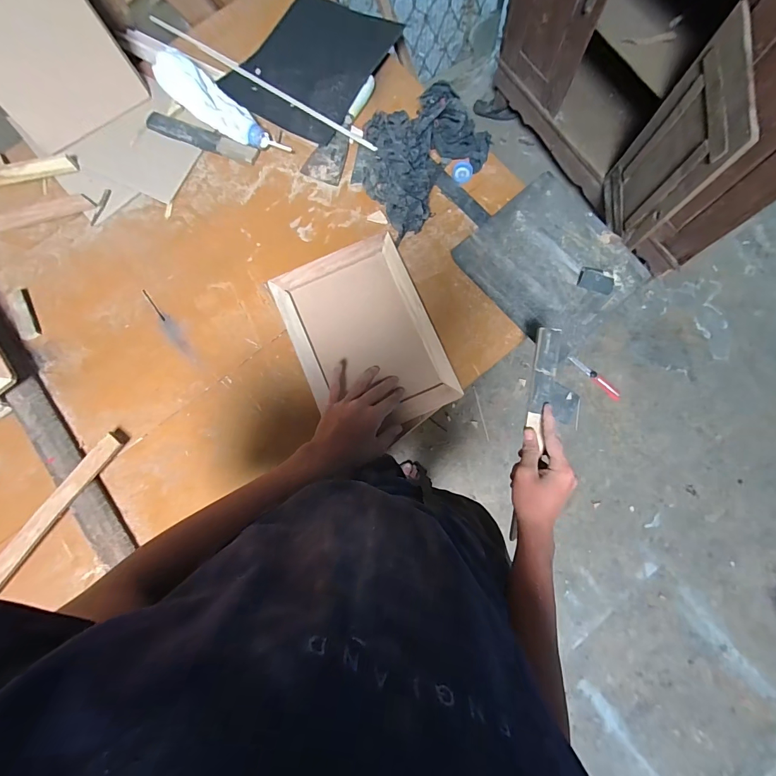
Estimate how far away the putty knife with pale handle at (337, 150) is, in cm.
64.6
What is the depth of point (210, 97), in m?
0.615
